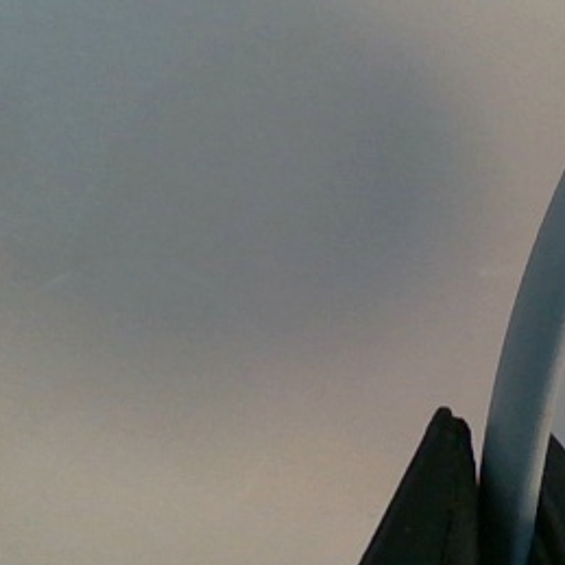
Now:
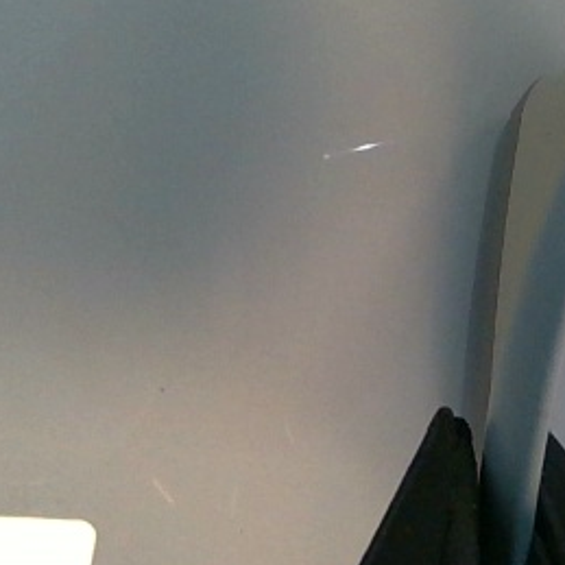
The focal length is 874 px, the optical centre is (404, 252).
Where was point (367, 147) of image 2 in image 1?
hidden
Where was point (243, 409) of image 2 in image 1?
hidden
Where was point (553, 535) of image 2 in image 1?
on the gripper
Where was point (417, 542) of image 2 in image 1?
on the gripper
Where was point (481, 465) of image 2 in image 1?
on the gripper
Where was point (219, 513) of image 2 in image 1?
out of view
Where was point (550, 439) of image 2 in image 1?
on the gripper
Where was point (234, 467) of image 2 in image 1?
out of view
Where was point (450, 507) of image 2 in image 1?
on the gripper
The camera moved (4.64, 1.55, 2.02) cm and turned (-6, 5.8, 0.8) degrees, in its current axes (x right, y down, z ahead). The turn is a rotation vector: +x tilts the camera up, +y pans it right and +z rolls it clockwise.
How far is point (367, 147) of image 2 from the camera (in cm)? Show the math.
Same point in image 1: hidden, so can't triangulate
Depth ~ 42.8 cm
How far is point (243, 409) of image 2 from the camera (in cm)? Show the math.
Same point in image 1: hidden, so can't triangulate
Depth ~ 37.5 cm
